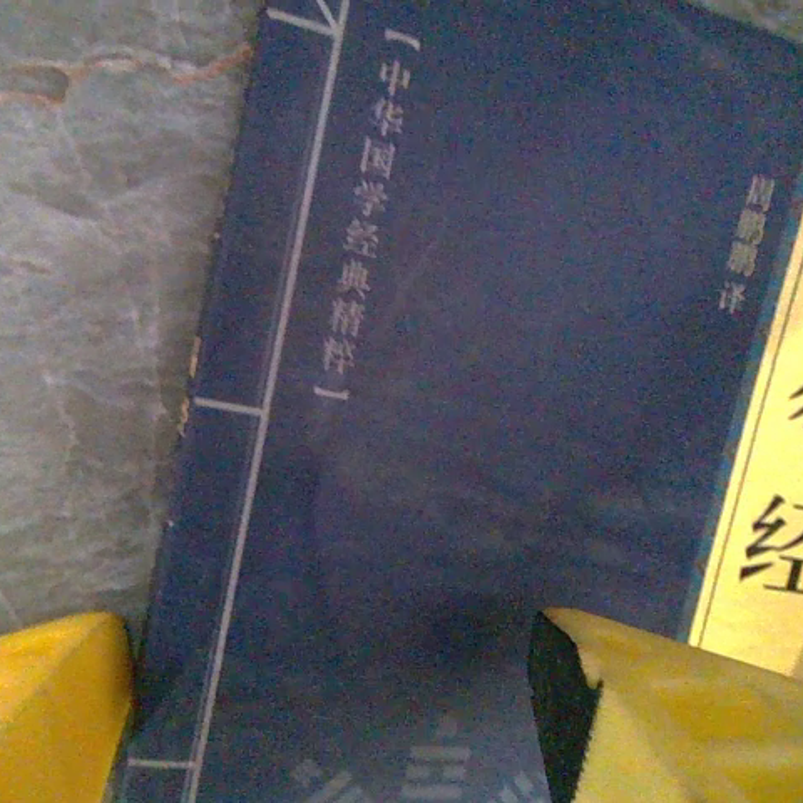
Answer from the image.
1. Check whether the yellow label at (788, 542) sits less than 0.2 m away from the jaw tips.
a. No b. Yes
b
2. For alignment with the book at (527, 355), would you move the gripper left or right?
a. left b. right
b
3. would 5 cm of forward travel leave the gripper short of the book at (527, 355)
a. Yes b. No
b
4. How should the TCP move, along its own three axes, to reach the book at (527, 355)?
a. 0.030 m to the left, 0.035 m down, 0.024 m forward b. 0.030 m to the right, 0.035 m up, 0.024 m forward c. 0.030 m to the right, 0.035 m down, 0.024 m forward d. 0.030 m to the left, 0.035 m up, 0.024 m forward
b
